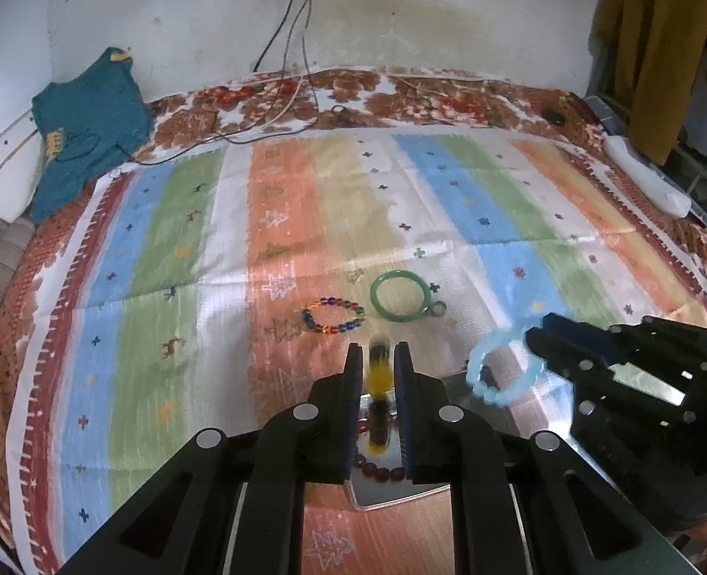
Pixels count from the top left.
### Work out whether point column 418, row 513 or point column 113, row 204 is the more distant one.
point column 113, row 204

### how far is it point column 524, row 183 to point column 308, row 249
19.0 inches

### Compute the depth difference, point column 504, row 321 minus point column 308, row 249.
-2.7 inches

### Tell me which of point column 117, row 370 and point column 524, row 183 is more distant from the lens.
point column 524, row 183

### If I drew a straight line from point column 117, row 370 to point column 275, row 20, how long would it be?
38.1 inches

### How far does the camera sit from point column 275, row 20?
26.3 inches

